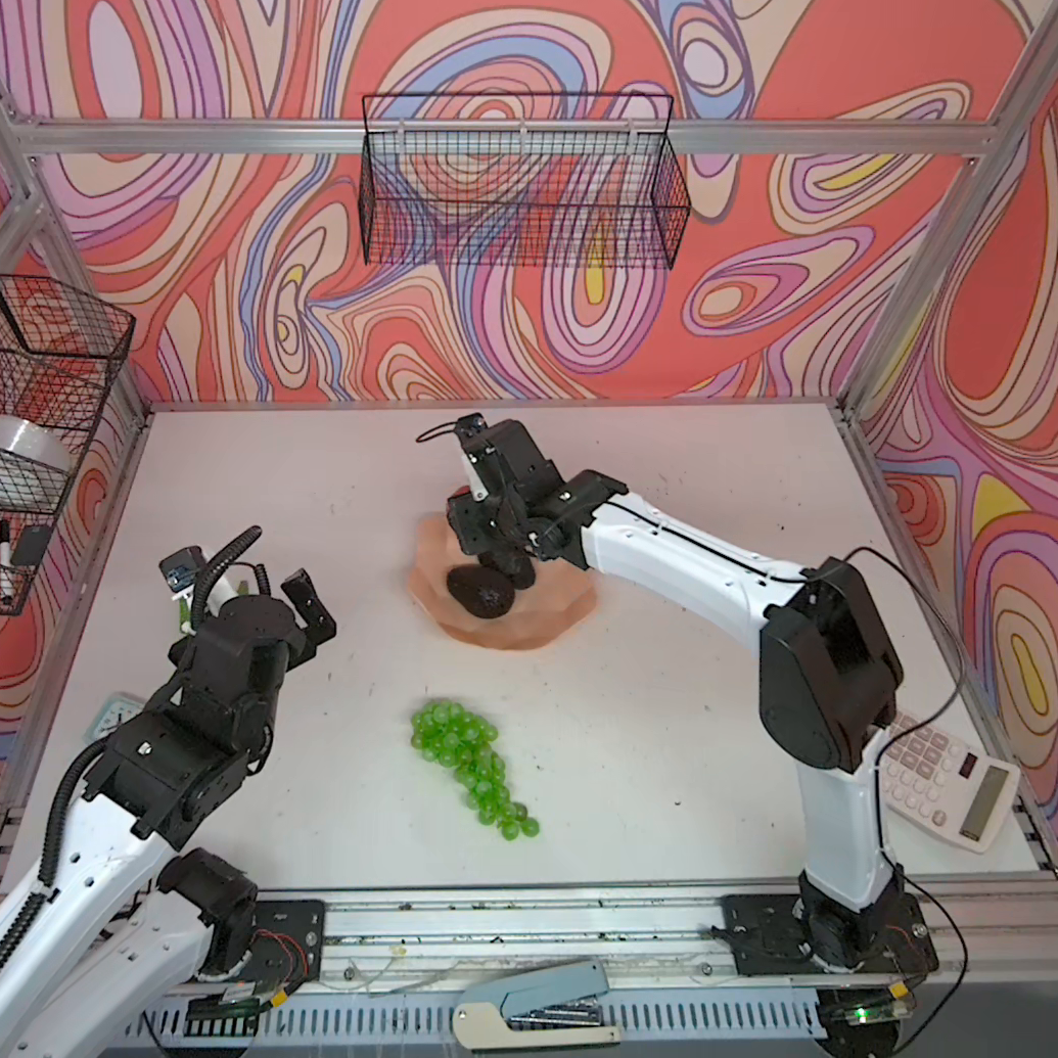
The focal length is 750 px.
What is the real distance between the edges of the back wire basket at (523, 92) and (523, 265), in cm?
23.3
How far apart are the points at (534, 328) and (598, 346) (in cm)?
11.1
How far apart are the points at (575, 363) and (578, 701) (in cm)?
56.2
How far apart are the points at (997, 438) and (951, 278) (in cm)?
24.6
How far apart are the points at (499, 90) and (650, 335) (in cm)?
45.0
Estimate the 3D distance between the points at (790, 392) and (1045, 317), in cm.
43.5
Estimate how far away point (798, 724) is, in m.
0.529
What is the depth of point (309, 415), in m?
1.248
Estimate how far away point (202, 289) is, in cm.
110.3
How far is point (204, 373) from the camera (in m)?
1.216
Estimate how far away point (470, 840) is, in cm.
81.0
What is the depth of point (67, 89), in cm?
88.6
